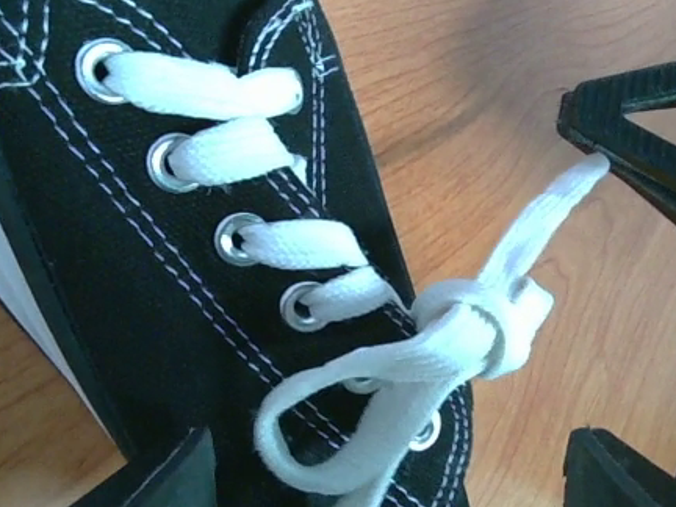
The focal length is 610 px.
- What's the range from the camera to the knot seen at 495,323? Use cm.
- Depth: 11.5 centimetres.
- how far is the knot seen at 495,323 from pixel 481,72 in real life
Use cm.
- ~15.1 centimetres
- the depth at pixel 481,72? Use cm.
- Pixel 481,72 sits about 23.7 centimetres away.
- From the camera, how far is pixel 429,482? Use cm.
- 12.3 centimetres or so.
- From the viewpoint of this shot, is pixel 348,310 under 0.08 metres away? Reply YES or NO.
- NO
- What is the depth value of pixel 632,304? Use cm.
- It's about 29.6 centimetres away.
